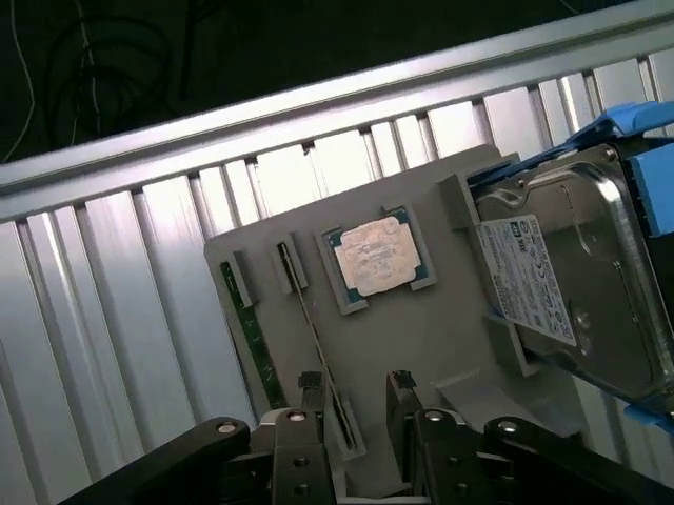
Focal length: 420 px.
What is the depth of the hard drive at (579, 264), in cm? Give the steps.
Actual size ≈ 9.7 cm
Edges: (558, 159), (605, 390)
Apparent size = sqrt((605 - 558)^2 + (390 - 159)^2) = 236 px
Distance from the camera = focal length * actual size / apparent size = 420 * 9.7 / 236 = 17.3 cm
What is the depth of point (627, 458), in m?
0.29
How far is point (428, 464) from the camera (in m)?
0.08
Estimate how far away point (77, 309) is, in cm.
27.7
